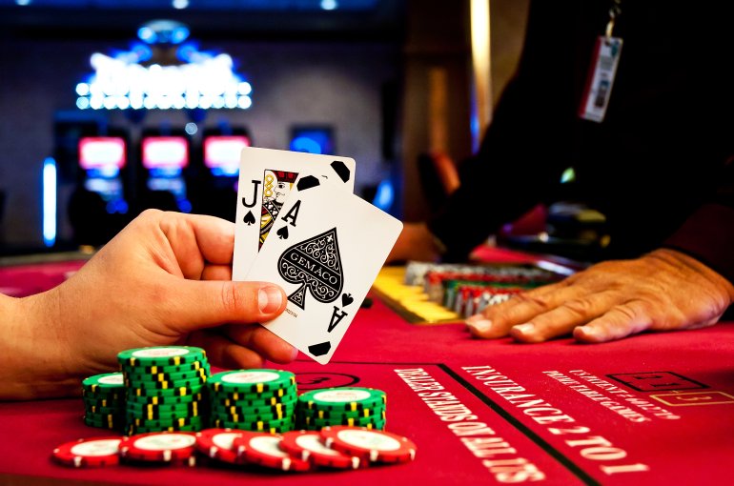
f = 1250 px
The id badge located at (601, 79) is at a depth of 1.064 meters.
Between the green casino chip located at (341, 414) and the spot at pixel (127, 330), the one that lies farther from the camera is the spot at pixel (127, 330).
In this image, the depth of the red casino chip located at (369, 443) is roughly 0.539 meters.
In this image, the depth of the spot at pixel (612, 120) is roughly 1.095 meters.
